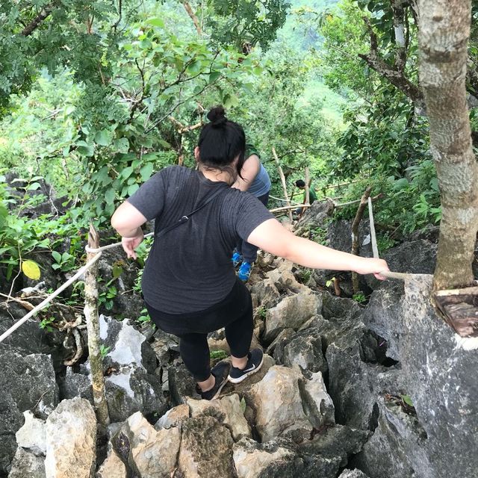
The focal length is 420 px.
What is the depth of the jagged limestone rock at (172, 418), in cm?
252.7
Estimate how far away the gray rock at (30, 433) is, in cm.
248.8
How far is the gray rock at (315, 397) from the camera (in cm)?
264.3
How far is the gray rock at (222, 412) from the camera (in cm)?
254.9
